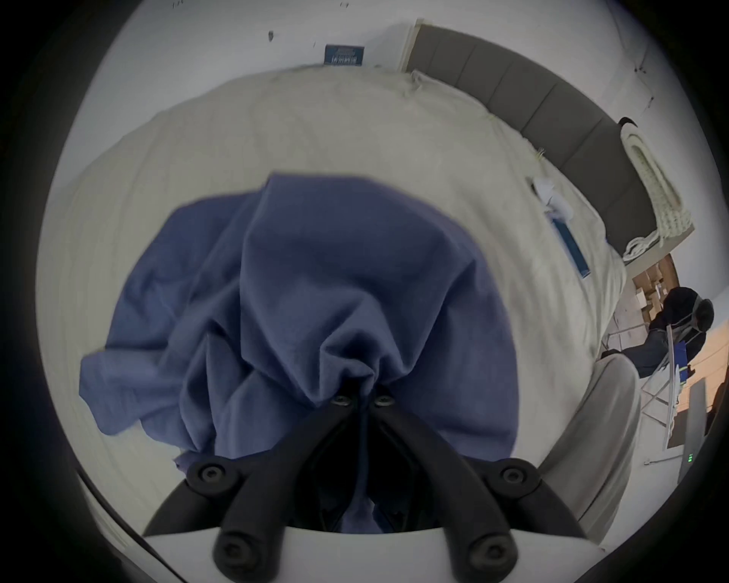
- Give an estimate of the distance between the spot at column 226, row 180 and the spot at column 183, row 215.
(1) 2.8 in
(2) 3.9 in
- 1
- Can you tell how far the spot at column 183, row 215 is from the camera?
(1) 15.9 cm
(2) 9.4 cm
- 1
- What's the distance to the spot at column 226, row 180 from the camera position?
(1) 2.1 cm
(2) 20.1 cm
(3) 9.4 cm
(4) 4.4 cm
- 2
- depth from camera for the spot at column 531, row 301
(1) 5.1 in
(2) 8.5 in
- 2
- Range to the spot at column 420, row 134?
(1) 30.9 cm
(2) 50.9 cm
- 1
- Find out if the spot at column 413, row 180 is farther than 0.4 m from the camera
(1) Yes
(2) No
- 2
